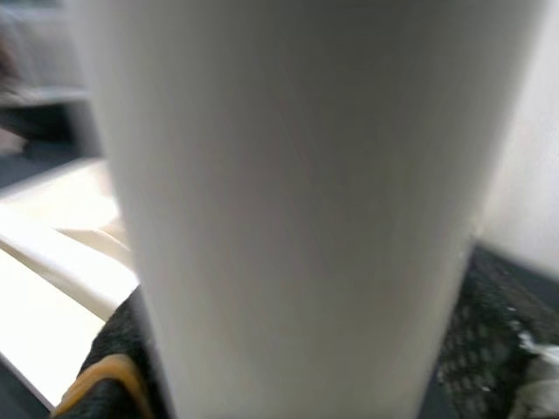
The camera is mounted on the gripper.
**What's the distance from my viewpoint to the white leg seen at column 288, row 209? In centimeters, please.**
It's 5.0 cm away.

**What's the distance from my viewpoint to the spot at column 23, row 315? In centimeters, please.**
It's 26.0 cm away.

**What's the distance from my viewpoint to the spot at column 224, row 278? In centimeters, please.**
It's 5.6 cm away.

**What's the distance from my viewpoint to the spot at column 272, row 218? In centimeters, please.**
It's 5.1 cm away.

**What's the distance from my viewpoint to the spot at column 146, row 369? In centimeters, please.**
It's 6.2 cm away.

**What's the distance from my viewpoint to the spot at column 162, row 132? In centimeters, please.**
It's 4.8 cm away.

